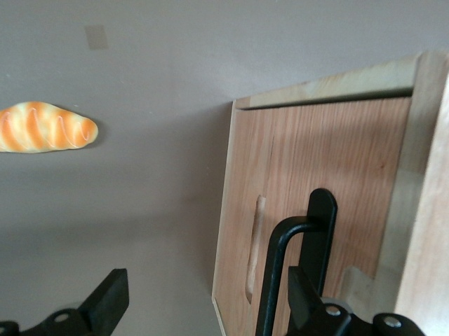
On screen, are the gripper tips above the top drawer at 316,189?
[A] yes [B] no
B
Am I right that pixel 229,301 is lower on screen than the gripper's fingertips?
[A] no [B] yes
B
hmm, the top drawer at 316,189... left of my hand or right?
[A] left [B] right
B
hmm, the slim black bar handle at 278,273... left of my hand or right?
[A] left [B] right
B
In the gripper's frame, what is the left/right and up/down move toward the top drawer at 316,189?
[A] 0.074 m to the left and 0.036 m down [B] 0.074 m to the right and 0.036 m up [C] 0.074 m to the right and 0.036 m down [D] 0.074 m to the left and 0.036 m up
B
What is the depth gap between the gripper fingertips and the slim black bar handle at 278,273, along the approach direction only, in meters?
0.022 m
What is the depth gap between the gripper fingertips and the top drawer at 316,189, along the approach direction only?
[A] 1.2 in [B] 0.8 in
A
